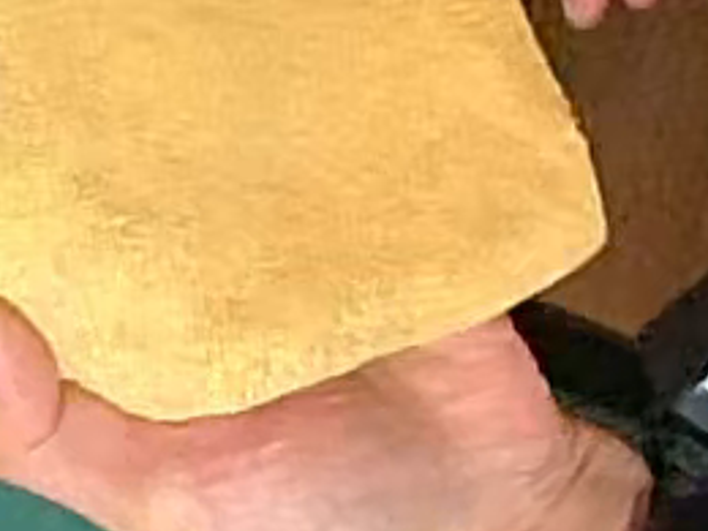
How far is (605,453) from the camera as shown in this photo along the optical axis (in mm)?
324

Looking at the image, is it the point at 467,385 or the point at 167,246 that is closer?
the point at 167,246

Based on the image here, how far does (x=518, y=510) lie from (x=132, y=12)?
11.7 centimetres

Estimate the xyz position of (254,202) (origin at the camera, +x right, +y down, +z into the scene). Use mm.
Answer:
(-17, -11, 285)

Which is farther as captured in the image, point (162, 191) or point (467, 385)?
point (467, 385)

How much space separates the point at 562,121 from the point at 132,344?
0.09 metres

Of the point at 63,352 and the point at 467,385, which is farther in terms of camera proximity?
the point at 467,385

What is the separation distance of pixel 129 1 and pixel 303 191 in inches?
1.79

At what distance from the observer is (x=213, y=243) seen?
0.917ft

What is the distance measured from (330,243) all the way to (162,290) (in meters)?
0.03

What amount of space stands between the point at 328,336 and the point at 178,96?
49mm

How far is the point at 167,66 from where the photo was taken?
28.4 centimetres

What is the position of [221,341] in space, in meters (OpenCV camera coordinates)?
(-0.022, 0.013, 0.278)

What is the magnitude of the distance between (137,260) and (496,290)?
6.8 centimetres

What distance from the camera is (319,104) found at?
293 millimetres

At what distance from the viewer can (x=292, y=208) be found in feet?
0.94

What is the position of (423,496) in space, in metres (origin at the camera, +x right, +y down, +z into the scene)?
(0.013, 0.042, 0.296)

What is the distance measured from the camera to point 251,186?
0.936 ft

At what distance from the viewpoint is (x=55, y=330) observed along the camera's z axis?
10.95 inches

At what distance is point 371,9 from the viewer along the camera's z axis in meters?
0.30

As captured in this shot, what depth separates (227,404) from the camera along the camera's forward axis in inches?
11.15
